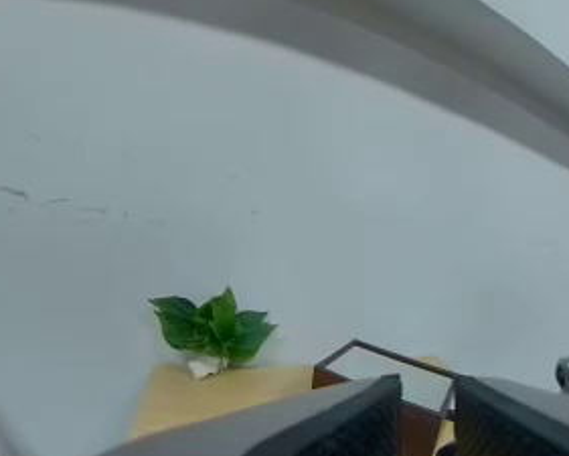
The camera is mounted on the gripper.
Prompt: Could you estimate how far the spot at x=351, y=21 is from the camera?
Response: In this image, the depth of the spot at x=351, y=21 is roughly 0.554 metres.

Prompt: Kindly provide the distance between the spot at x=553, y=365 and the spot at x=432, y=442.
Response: The distance of the spot at x=553, y=365 from the spot at x=432, y=442 is about 0.840 metres.

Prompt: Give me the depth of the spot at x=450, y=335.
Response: In camera coordinates, the spot at x=450, y=335 has a depth of 0.663 metres.

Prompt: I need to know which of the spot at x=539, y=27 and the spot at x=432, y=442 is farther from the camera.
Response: Of the two, the spot at x=539, y=27 and the spot at x=432, y=442, the farther is the spot at x=539, y=27.

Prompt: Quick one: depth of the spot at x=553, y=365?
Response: From where the picture was taken, the spot at x=553, y=365 is about 0.725 metres away.

